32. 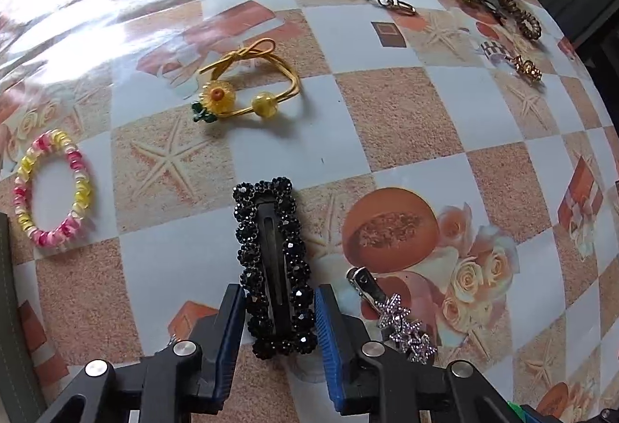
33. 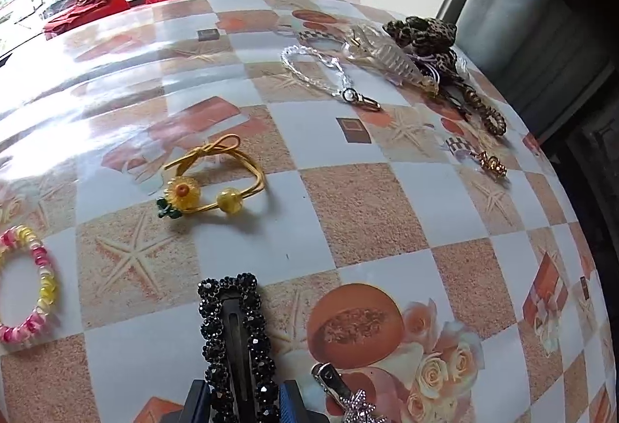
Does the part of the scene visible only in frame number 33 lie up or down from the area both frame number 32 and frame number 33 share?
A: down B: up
B
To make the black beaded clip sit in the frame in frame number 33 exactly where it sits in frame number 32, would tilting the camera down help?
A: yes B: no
A
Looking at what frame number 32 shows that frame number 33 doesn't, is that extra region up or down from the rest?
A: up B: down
B
